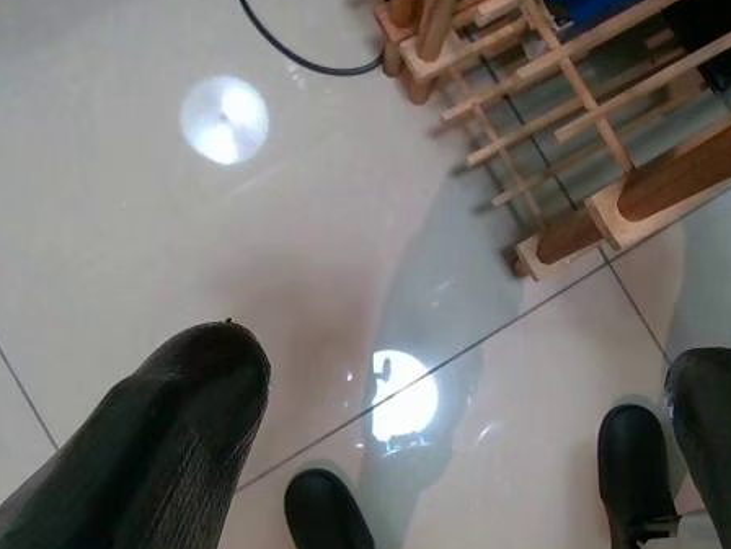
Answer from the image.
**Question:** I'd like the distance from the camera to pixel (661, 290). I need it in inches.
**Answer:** Approx. 26.2 in

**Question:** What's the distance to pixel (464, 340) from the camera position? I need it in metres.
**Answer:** Approx. 0.666 m

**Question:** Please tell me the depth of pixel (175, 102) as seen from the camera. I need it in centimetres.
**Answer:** Approx. 69.0 cm

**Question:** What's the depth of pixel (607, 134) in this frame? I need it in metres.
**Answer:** Approx. 0.447 m

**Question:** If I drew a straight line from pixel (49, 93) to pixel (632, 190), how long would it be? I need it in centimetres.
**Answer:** Approx. 57.2 cm

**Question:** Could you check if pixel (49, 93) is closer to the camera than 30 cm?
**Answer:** No

